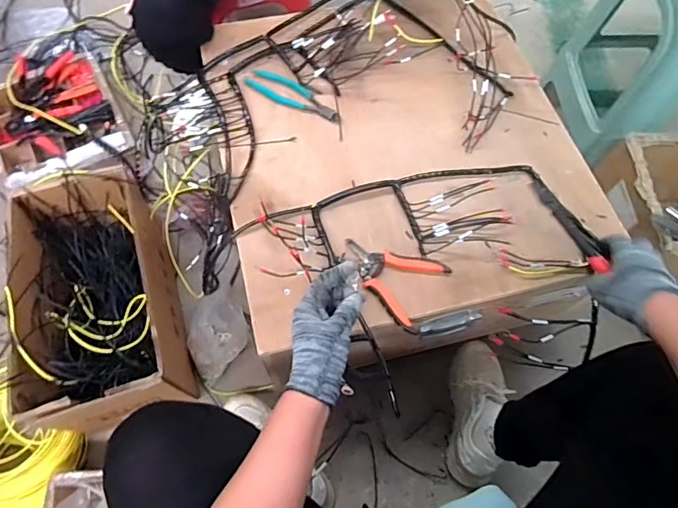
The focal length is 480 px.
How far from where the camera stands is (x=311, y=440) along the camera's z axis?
18.25 inches

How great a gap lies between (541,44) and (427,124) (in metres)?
0.747

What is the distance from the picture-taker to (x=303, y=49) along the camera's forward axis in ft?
2.857

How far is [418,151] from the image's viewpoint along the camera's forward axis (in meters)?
0.812

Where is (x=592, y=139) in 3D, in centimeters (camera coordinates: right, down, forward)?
(55.7, -25.2, 104.7)

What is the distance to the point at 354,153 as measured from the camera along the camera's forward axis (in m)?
0.804

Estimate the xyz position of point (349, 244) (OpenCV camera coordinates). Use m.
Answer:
(0.015, -0.014, 0.726)

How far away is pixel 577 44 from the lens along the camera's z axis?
111.7cm

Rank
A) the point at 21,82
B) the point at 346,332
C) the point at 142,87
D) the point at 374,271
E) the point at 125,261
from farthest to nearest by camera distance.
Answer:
the point at 142,87, the point at 21,82, the point at 125,261, the point at 374,271, the point at 346,332

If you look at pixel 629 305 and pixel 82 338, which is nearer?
pixel 629 305

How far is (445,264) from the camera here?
0.721m

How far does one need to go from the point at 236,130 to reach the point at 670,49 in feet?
2.653

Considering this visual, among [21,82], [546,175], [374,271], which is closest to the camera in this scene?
[374,271]

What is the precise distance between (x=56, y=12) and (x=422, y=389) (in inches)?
54.25

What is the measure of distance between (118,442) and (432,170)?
0.587 meters

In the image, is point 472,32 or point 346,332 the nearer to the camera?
point 346,332

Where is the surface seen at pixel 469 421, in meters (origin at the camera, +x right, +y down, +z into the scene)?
(0.229, 0.292, 0.841)

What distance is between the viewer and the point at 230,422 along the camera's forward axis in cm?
58.4

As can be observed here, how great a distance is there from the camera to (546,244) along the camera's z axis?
0.750 m

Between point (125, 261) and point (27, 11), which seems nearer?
point (125, 261)

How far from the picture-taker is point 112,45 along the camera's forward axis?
1253mm

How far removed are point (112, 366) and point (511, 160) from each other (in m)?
0.754

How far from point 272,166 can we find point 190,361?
1.345 feet
